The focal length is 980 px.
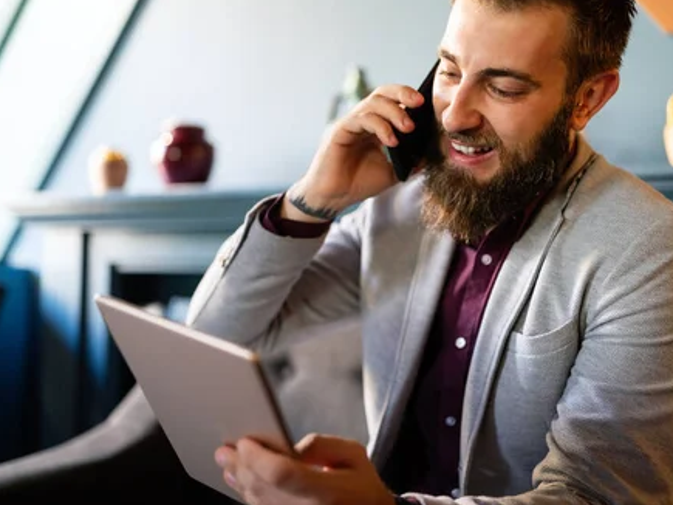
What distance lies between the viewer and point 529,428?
133 centimetres

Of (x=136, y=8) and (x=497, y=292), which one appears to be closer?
(x=497, y=292)

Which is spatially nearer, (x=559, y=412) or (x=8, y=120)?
(x=559, y=412)

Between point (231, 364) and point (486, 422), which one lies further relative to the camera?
point (486, 422)

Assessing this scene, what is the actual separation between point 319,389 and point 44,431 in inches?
49.6

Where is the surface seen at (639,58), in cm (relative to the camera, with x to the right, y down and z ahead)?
(63, -41, 205)

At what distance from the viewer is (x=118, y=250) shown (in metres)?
2.78

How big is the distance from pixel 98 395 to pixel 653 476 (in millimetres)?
1965

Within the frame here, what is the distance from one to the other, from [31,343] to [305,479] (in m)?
2.36

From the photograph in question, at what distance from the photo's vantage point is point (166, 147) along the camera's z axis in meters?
2.48

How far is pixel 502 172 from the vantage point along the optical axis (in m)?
1.37

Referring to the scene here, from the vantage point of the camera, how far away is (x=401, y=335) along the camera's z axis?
148 centimetres

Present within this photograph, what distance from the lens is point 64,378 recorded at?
2915 millimetres

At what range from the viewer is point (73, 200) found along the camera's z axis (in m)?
2.65

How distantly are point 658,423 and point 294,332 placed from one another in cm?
63

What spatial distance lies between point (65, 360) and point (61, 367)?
30mm

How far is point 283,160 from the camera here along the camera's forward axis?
2.62 m

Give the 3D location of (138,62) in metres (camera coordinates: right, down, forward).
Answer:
(-0.61, -0.58, 2.98)

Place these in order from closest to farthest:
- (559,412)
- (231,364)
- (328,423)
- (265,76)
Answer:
1. (231,364)
2. (559,412)
3. (328,423)
4. (265,76)

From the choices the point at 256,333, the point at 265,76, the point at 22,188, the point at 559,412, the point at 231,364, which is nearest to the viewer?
the point at 231,364

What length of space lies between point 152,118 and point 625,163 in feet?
4.82

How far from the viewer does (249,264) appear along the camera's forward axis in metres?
1.51

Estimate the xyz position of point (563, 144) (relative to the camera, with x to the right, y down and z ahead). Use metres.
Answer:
(0.32, -0.15, 1.40)
